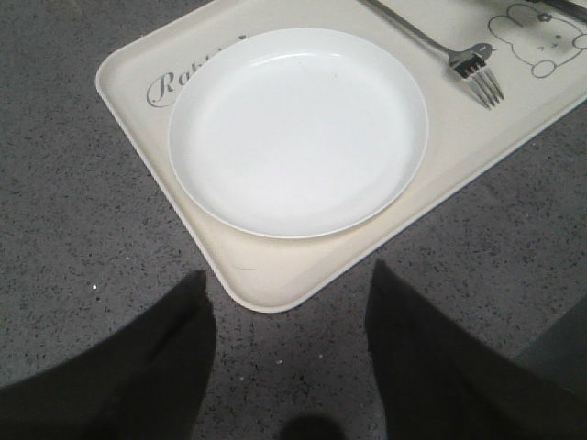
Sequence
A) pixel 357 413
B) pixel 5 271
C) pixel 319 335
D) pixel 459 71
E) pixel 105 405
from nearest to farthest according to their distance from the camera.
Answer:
pixel 105 405 < pixel 357 413 < pixel 319 335 < pixel 5 271 < pixel 459 71

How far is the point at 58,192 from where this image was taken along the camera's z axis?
33.3 centimetres

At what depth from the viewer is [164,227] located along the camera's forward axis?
1.020 feet

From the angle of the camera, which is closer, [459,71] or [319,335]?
[319,335]

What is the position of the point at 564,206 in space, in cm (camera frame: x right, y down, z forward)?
(17.5, 0.5, 29.3)

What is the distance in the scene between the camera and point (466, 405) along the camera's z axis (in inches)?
2.82

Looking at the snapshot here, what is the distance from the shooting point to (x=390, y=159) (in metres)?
0.318

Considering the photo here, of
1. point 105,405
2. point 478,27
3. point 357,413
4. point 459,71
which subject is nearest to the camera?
point 105,405

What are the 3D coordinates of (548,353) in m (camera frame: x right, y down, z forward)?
(0.141, 0.085, 0.251)

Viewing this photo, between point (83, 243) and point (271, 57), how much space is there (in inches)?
7.96

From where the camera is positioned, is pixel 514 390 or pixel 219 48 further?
pixel 219 48

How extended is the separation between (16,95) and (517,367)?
43.1 cm

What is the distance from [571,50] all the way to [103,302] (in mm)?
391

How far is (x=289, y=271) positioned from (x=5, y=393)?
0.226m

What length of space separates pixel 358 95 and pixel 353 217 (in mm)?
107

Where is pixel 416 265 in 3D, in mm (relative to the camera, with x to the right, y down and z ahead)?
(77, 41, 282)

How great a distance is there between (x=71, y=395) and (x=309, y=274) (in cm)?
22.4

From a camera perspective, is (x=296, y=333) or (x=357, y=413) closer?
(x=357, y=413)

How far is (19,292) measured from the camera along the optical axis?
0.973 feet

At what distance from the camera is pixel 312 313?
0.273m

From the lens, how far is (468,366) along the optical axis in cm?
7.5

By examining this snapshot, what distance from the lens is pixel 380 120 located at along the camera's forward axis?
1.101ft

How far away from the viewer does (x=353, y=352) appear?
0.853 feet
